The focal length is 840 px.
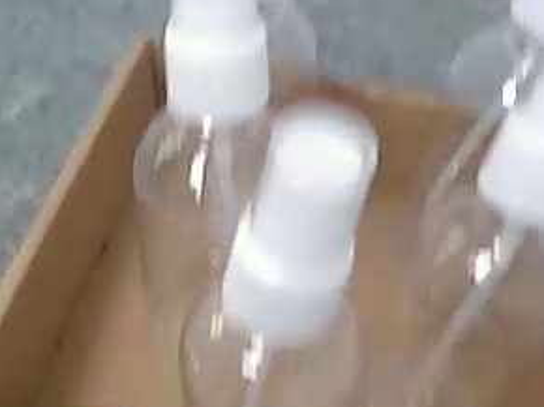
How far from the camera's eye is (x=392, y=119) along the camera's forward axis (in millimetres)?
368

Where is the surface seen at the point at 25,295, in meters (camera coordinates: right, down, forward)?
(-0.086, 0.032, 0.289)

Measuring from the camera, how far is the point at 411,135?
37.0 cm

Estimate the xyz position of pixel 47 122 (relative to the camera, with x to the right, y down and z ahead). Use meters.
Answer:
(-0.112, -0.040, 0.425)

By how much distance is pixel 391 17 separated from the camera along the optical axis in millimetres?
503

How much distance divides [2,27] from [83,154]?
17.9 cm

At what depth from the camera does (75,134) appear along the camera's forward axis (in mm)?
421

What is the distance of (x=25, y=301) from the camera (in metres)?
0.29

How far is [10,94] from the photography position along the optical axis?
0.43 m

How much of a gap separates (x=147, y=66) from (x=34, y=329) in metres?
0.13

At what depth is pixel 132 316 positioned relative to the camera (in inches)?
13.58

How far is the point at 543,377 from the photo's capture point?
287mm
